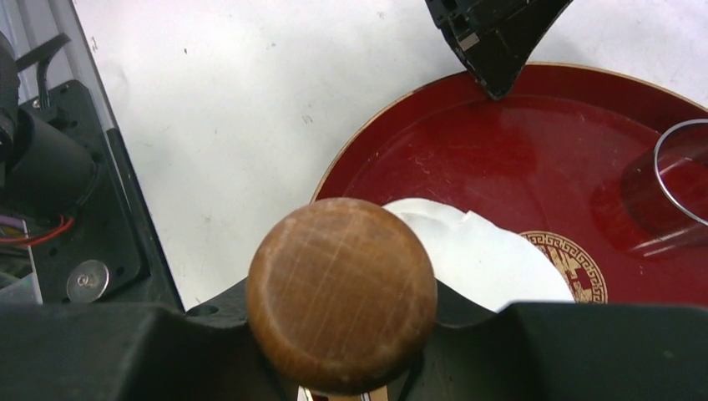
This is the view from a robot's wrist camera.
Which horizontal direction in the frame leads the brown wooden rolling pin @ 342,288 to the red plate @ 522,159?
right
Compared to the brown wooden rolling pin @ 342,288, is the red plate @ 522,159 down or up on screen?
up
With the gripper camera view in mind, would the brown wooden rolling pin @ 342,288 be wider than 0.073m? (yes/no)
no
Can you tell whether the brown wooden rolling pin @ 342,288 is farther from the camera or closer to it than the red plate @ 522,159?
closer
